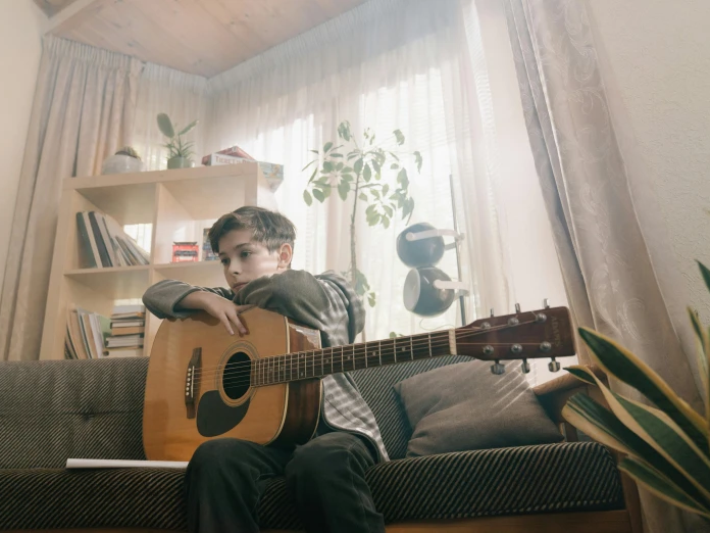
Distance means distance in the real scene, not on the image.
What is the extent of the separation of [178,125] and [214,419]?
2.34m

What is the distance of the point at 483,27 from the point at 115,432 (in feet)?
6.74

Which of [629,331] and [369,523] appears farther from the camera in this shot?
[629,331]

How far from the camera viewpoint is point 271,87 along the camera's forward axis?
325 cm

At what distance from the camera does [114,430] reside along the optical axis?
1.63 m

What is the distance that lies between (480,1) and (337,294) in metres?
1.67

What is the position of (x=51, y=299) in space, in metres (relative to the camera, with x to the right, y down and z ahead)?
(-1.25, 0.14, 2.48)

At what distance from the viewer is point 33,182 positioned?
2.79m

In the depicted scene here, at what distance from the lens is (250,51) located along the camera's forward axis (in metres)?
3.32

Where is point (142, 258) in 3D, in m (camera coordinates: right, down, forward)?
(-0.92, -0.03, 2.60)

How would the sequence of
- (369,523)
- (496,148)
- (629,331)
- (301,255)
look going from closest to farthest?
(369,523) < (629,331) < (496,148) < (301,255)

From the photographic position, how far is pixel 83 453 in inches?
63.1

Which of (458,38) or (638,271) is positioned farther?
(458,38)

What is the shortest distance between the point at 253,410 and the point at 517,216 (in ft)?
4.28

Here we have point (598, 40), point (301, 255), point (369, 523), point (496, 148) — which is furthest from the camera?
point (301, 255)

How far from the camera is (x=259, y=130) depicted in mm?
3194

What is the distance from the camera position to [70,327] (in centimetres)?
247

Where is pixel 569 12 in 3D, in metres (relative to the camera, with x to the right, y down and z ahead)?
(0.57, -0.67, 1.63)

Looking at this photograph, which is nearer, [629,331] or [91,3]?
[629,331]

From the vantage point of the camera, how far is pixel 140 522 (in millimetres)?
1115

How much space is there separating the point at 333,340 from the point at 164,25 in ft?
7.75

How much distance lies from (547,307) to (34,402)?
140 cm

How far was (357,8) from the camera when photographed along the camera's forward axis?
302 centimetres
